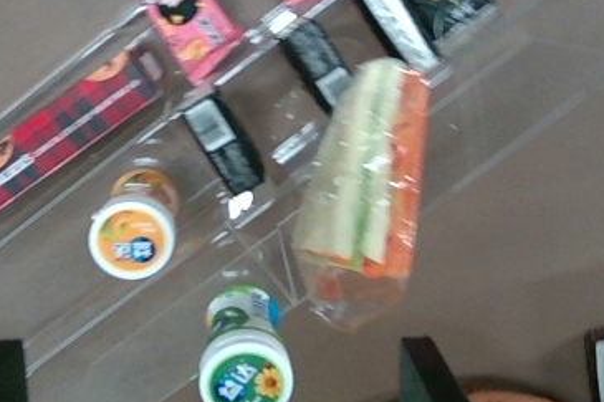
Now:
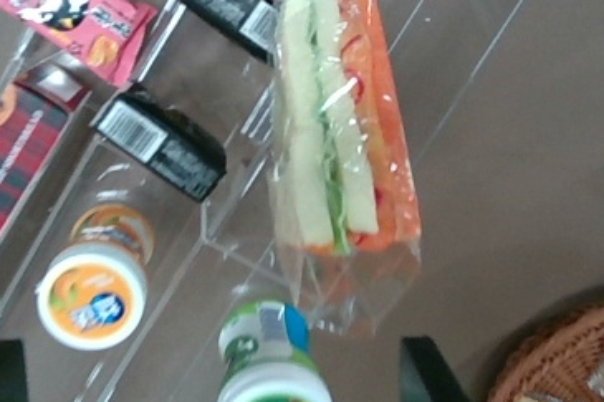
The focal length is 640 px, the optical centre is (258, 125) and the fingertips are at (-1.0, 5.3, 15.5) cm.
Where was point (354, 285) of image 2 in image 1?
[343, 296]
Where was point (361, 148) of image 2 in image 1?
[386, 203]
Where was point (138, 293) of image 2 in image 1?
[168, 247]
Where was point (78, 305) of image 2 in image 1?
[121, 239]
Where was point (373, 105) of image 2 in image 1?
[403, 176]
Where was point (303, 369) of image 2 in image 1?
[280, 345]
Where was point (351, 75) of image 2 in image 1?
[395, 149]
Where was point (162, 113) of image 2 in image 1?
[231, 118]
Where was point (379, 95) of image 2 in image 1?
[410, 171]
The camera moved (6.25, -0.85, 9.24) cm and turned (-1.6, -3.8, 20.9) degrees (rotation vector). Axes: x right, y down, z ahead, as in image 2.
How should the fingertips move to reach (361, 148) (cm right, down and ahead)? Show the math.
Same point in image 1: (386, 203)
Lens distortion: small
With the camera's turn undone = (386, 203) rotated by (1.6, 3.8, -20.9) degrees = (446, 127)
Shift in x = 446 - 361 = 85 px
Pixels from centre = 446 - 258 = 188 px
Depth = (focal length * move right - pixels from centre * move ahead) / shift = (640 * 6.25 - 188 * 9.24) / 85 = (4000 - 1737.12) / 85 = 2262.88 / 85 = 26.6 cm
Right of the camera = (x - centre x) * depth / focal length = (361 - 258) * 26.6 / 640 = 4.3 cm
Down from the camera = (y - centre y) * depth / focal length = (148 - 125) * 26.6 / 640 = 1.0 cm
Offset = (right, down, depth) - fingertips = (4.3, 1.0, 26.6) - (-1.0, 5.3, 15.5) = (5.3, -4.3, 11.1) cm
Between the fingers? no
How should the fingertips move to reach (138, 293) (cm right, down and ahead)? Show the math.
Same point in image 1: (168, 247)
Lens distortion: small
With the camera's turn undone = (168, 247) rotated by (1.6, 3.8, -20.9) degrees = (256, 245)
Shift in x = 256 - 138 = 118 px
Pixels from centre = 256 - 258 = -2 px
Depth = (focal length * move right - pixels from centre * move ahead) / shift = (640 * 6.25 - (-2) * 9.24) / 118 = (4000 - (-18.48)) / 118 = 4018.48 / 118 = 34.1 cm
Right of the camera = (x - centre x) * depth / focal length = (138 - 258) * 34.1 / 640 = -6.4 cm
Down from the camera = (y - centre y) * depth / focal length = (293 - 125) * 34.1 / 640 = 9.0 cm
Offset = (right, down, depth) - fingertips = (-6.4, 9.0, 34.1) - (-1.0, 5.3, 15.5) = (-5.4, 3.7, 18.6) cm
Between the fingers? no
